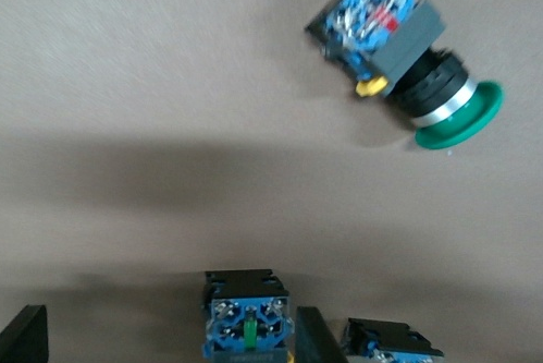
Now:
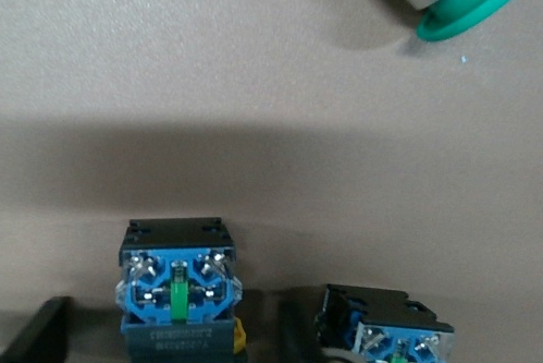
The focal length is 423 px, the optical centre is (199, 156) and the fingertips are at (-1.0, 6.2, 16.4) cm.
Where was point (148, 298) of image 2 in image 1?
[228, 332]
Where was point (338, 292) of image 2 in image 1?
[357, 325]
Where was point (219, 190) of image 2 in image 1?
[266, 246]
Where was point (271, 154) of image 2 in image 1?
[307, 220]
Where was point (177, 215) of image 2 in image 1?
[239, 267]
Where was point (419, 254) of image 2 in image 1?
[416, 296]
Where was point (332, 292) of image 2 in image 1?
[352, 324]
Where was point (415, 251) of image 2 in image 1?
[413, 294]
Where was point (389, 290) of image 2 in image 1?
[395, 323]
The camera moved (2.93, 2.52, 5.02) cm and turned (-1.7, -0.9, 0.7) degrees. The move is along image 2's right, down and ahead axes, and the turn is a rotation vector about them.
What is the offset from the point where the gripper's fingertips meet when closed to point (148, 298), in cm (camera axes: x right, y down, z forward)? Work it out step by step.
In image 1: (228, 332)
Lens distortion: small
With the camera's turn undone = (228, 332) rotated by (1.7, 0.9, -0.7) degrees = (236, 317)
Shift in x = 236 - 148 = 88 px
Pixels from centre = 236 - 199 = 37 px
Depth = (focal length · move right - pixels from centre · move ahead) / shift = (423 · 2.93 - 37 · 5.02) / 88 = (1239.39 - 185.74) / 88 = 1053.65 / 88 = 12.0 cm
Right of the camera = (x - centre x) · depth / focal length = (148 - 199) · 12.0 / 423 = -1.4 cm
Down from the camera = (y - centre y) · depth / focal length = (298 - 156) · 12.0 / 423 = 4.0 cm
From the fingertips = (right, down, depth) - fingertips = (-1.4, 4.0, 12.0) - (-1.0, 6.2, 16.4) = (-0.4, -2.2, -4.4) cm
If I closed now, would that point be between the fingertips? no
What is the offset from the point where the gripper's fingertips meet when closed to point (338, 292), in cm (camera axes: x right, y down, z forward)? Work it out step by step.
In image 1: (357, 325)
Lens distortion: small
With the camera's turn undone = (357, 325) rotated by (1.7, 0.9, -0.7) degrees = (365, 310)
Shift in x = 365 - 338 = 27 px
Pixels from centre = 365 - 199 = 166 px
Depth = (focal length · move right - pixels from centre · move ahead) / shift = (423 · 2.93 - 166 · 5.02) / 27 = (1239.39 - 833.32) / 27 = 406.07 / 27 = 15.0 cm
Right of the camera = (x - centre x) · depth / focal length = (338 - 199) · 15.0 / 423 = 4.9 cm
Down from the camera = (y - centre y) · depth / focal length = (292 - 156) · 15.0 / 423 = 4.8 cm
From the fingertips = (right, down, depth) - fingertips = (4.9, 4.8, 15.0) - (-1.0, 6.2, 16.4) = (5.9, -1.4, -1.4) cm
If I closed now, would that point be between the fingertips? no
